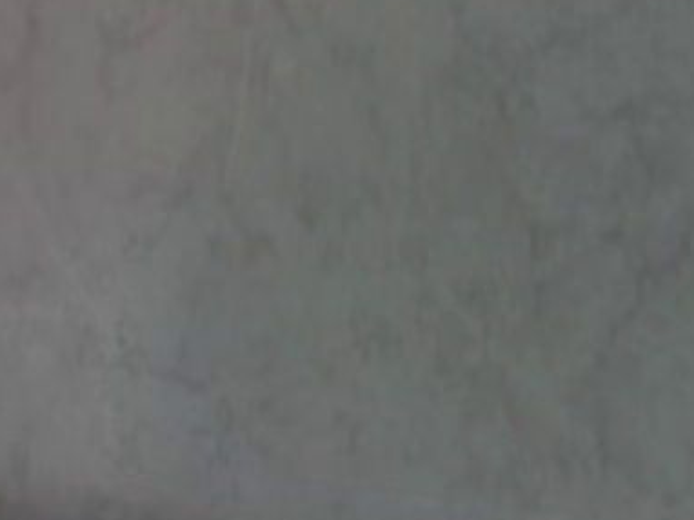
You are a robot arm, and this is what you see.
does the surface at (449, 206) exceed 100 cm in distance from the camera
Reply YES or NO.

NO.

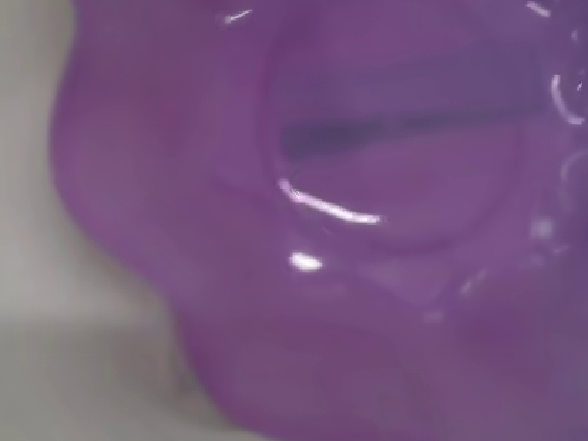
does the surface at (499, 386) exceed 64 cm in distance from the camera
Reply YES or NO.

NO.

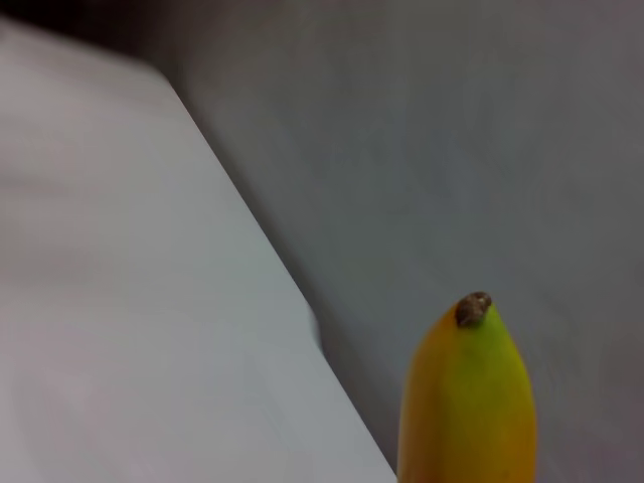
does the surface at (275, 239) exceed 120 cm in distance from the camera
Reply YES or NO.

NO.

